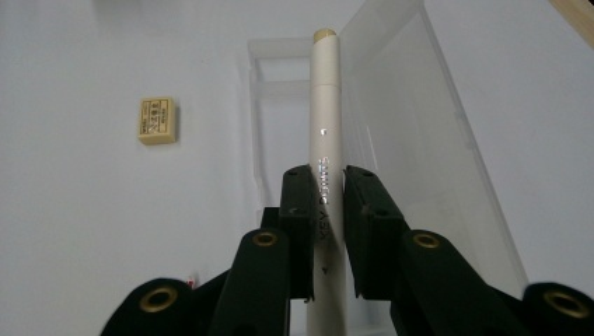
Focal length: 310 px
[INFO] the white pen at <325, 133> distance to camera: 3.6 inches
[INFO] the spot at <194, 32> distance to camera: 10.4 inches
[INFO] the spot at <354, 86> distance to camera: 9.1 inches
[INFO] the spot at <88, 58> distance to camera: 9.7 inches
